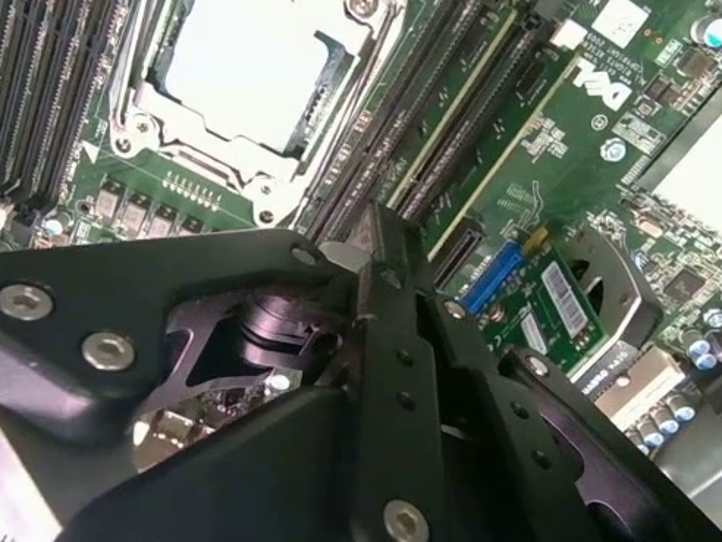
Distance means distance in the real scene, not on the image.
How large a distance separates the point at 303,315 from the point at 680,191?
0.152m

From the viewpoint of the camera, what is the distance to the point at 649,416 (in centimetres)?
26.2

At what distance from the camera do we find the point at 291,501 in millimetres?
68

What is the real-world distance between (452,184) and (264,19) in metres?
0.081

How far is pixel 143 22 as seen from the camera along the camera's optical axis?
0.179 metres

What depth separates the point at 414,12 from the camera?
17.9cm

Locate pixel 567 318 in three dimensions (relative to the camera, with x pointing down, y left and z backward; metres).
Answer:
(0.014, -0.060, -0.171)

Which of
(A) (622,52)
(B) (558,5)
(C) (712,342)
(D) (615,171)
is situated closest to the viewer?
(B) (558,5)

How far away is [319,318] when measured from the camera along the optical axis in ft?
0.379

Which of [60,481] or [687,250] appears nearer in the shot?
[60,481]

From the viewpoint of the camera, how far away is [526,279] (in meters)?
0.201

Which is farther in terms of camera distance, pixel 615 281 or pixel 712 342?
pixel 712 342

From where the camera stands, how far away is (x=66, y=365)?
2.61 inches

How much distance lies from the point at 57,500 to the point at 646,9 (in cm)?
19.6

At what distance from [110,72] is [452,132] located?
0.116 metres

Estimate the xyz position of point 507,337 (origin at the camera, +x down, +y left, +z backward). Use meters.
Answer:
(0.022, -0.049, -0.196)

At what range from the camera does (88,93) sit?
19.4cm

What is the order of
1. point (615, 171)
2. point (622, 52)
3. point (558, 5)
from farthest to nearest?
point (615, 171)
point (622, 52)
point (558, 5)

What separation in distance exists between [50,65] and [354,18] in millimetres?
100

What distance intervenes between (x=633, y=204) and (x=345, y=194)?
0.336 ft

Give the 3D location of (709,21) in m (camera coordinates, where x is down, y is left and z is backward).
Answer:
(-0.076, -0.106, -0.177)

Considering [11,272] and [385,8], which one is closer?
[11,272]

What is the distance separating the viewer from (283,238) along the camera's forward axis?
119 millimetres
